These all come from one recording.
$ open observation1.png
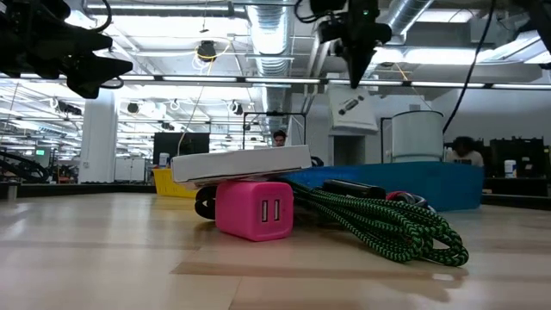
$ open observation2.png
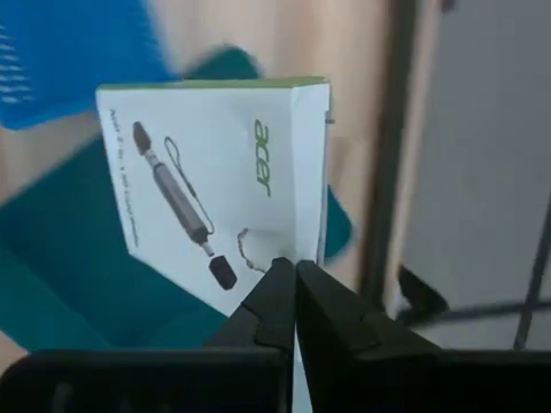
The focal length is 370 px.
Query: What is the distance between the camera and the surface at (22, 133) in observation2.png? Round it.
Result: 1 foot
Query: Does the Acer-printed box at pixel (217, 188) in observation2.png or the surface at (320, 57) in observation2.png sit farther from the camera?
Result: the surface at (320, 57) in observation2.png
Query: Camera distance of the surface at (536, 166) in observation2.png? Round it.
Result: 5 feet
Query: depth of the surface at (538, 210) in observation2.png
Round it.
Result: 5 feet
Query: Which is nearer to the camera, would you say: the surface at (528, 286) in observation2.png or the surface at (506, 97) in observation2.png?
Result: the surface at (506, 97) in observation2.png
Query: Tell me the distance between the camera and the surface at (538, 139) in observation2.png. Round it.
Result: 5 feet
